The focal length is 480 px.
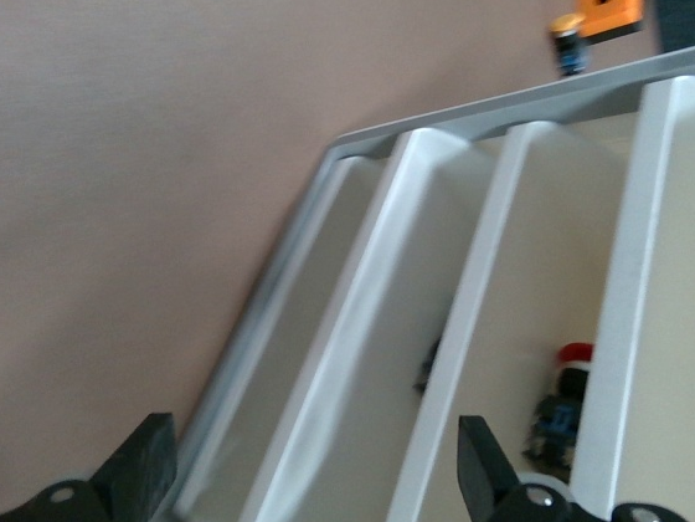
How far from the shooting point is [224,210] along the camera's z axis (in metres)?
0.301

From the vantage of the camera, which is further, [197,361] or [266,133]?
[266,133]

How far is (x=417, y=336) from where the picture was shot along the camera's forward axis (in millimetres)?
306

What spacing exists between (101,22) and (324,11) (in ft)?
0.560

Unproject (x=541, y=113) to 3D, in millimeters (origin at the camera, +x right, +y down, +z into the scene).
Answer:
(103, -78, 255)

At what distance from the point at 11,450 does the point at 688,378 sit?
0.297 meters

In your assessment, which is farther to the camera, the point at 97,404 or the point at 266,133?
the point at 266,133

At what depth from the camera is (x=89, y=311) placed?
245 mm

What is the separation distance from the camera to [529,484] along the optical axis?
10.9cm

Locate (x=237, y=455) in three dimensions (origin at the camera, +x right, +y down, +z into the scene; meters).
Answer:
(-0.059, 0.105, 0.259)

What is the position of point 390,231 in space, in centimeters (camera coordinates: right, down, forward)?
(2.5, -1.7, 28.4)

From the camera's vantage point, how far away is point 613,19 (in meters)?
0.691

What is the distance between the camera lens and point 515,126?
268 mm

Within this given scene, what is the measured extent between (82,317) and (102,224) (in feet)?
0.160

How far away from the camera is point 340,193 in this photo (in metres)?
0.336

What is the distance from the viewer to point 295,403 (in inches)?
9.35

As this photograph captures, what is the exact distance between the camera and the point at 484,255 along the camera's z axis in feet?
0.769

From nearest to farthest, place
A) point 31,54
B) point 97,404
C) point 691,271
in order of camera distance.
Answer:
point 691,271 → point 31,54 → point 97,404

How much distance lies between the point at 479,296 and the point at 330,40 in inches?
9.66

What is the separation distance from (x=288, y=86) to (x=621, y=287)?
25.4 centimetres

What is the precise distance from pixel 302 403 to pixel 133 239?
0.417 ft

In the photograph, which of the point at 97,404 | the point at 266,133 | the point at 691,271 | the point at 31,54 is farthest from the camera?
the point at 266,133

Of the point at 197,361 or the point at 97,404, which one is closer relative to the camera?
the point at 97,404
